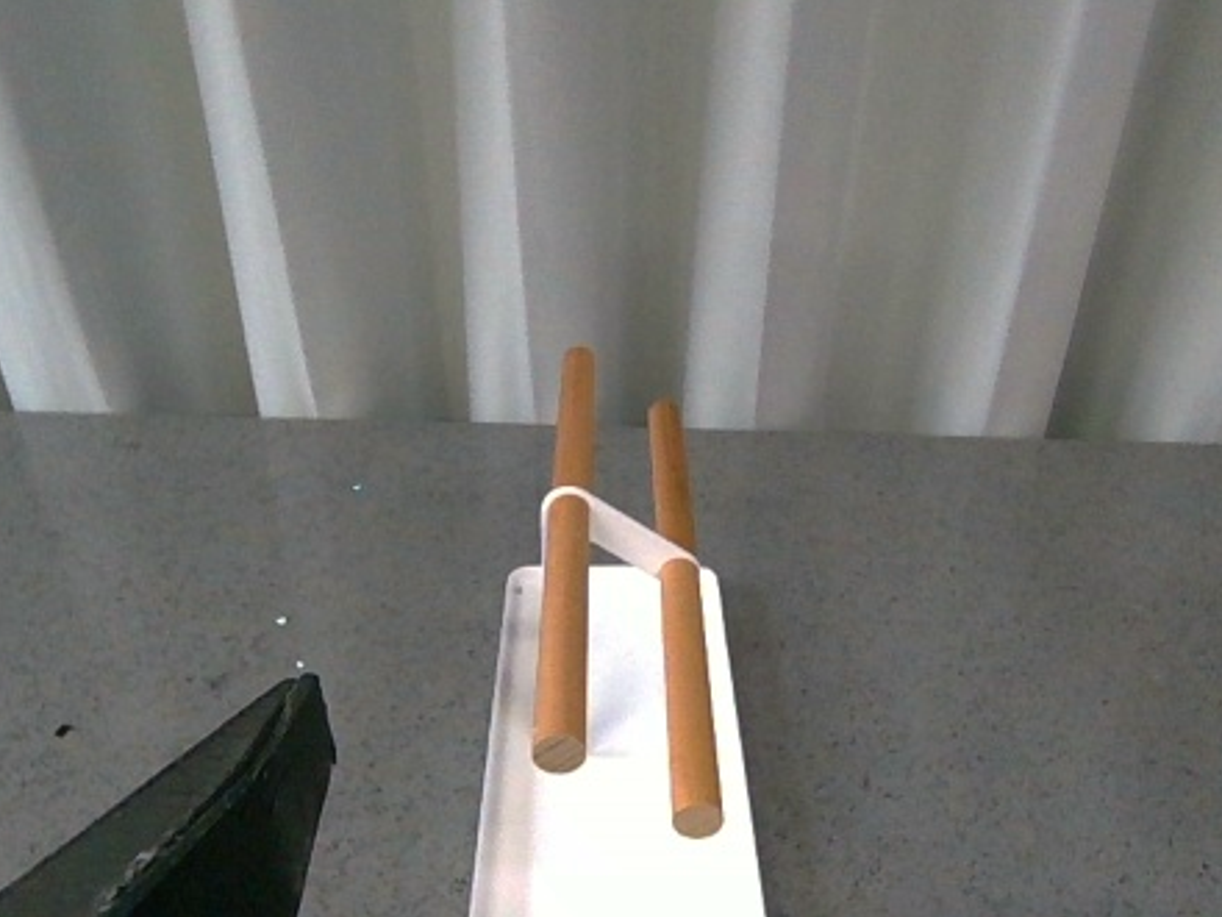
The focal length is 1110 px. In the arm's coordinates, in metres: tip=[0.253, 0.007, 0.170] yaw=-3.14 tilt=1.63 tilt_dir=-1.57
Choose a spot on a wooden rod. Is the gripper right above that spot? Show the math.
Wooden rod: pixel (695, 773)
Spot straight below the gripper: below the picture
Offset right in the picture ~ 0.004 m
Offset up in the picture ~ 0.169 m
Picture right, in the arm's axes = (cos(yaw), sin(yaw)) = (cos(-3.14), sin(-3.14)) = (-1.000, -0.002)
Picture up, in the arm's axes = (-sin(yaw), cos(yaw)) = (0.002, -1.000)
Move = offset right * picture right + offset up * picture up = 0.004 * (-1.000, -0.002) + 0.169 * (0.002, -1.000) = (-0.004, -0.169) m
Goal = tip + move = (0.253, 0.007) + (-0.004, -0.169) = (0.249, -0.162) m
Length of the move = sqrt((-0.004)**2 + (-0.169)**2) = 0.169 m
Lined up (within 0.02 m)? 0.169 >= 0.02, so no
